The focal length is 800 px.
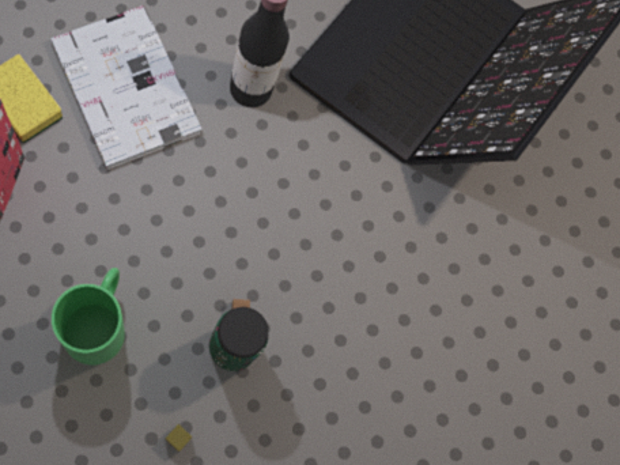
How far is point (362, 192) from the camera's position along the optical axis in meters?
1.099

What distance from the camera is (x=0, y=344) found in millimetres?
949

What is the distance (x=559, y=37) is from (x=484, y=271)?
31.1 cm

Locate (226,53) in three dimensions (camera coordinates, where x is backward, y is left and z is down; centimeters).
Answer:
(-112.1, 11.7, -24.9)

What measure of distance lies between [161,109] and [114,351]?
333mm

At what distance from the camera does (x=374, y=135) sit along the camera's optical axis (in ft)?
3.653

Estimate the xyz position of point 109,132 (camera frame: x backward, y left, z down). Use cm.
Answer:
(-103.9, 26.5, -13.3)

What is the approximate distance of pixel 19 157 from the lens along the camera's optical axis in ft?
3.266

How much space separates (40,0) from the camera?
1.091 meters

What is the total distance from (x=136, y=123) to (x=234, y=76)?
0.468ft

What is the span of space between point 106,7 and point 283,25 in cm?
30.4

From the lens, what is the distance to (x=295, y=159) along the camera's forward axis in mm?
1095

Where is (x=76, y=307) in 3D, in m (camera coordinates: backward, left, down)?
(-0.965, 0.290, 0.094)

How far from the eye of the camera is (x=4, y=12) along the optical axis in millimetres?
1076

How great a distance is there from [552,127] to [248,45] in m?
0.466

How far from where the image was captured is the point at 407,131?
1124 mm

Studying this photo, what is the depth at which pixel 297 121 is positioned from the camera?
111.1 centimetres
